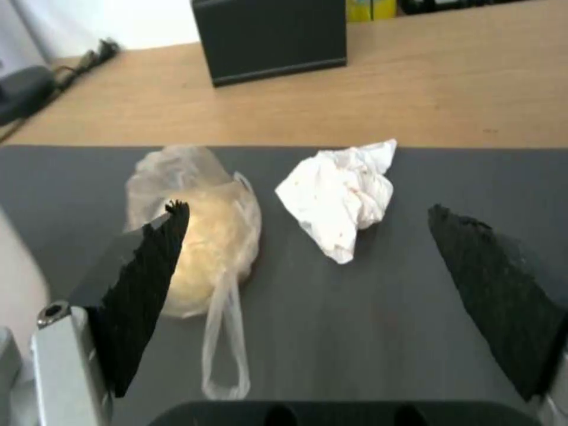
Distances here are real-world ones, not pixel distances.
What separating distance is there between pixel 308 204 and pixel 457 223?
0.130 m

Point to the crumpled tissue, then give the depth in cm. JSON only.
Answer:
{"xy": [344, 198], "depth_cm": 21.2}

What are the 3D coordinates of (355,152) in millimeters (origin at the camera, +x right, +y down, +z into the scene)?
(62, -39, 252)

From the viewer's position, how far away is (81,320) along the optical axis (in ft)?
0.222

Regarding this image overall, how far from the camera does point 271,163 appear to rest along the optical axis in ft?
0.967

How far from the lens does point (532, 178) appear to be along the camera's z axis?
234 mm

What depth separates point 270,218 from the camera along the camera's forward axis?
252 mm

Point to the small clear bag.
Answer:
(202,219)

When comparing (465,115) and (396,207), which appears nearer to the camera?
(396,207)

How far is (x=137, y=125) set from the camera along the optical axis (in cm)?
39.7

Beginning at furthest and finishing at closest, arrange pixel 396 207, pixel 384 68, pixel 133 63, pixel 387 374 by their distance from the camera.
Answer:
pixel 133 63 → pixel 384 68 → pixel 396 207 → pixel 387 374

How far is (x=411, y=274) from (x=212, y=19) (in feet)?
1.094

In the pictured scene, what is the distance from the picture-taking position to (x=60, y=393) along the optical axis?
57 millimetres

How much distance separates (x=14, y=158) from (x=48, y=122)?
0.075 meters

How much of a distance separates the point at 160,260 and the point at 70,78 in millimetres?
630

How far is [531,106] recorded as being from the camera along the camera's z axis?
286 mm

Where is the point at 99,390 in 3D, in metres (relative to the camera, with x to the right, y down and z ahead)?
(-0.041, 0.029, 0.063)

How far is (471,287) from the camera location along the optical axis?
0.312 ft

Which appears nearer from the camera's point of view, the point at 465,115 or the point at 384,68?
the point at 465,115
